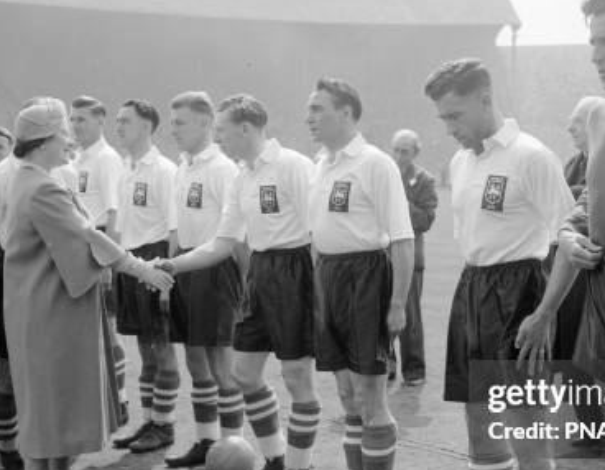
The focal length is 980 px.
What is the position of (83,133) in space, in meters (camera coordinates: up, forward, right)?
(0.83, 8.27, -1.80)

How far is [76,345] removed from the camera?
5671 millimetres

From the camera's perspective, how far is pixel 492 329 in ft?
14.6

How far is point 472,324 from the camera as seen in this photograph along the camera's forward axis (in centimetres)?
454

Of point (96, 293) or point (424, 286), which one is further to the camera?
point (424, 286)

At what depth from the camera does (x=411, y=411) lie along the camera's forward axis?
814cm

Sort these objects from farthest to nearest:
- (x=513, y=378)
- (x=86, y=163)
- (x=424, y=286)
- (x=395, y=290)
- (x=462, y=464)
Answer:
(x=424, y=286) → (x=86, y=163) → (x=462, y=464) → (x=395, y=290) → (x=513, y=378)

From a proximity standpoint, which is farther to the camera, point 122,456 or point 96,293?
point 122,456

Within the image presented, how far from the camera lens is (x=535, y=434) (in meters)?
4.44

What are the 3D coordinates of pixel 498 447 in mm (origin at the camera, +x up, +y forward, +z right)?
(-1027, 4630, 946)

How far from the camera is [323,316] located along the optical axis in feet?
17.7

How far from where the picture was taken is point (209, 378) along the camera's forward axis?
23.0 ft

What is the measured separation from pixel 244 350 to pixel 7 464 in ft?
6.53

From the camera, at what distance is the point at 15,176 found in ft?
18.6

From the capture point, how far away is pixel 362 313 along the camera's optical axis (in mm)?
5258

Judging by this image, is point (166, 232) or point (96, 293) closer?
point (96, 293)

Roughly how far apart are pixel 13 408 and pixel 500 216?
12.7 ft

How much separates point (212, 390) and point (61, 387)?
1586mm

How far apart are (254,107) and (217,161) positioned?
94 centimetres

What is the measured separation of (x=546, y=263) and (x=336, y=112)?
210cm

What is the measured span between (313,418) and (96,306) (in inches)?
56.6

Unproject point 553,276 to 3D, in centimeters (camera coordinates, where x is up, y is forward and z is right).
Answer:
(-18, 412, 107)

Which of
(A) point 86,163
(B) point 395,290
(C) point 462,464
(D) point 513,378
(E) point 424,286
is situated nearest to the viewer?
(D) point 513,378
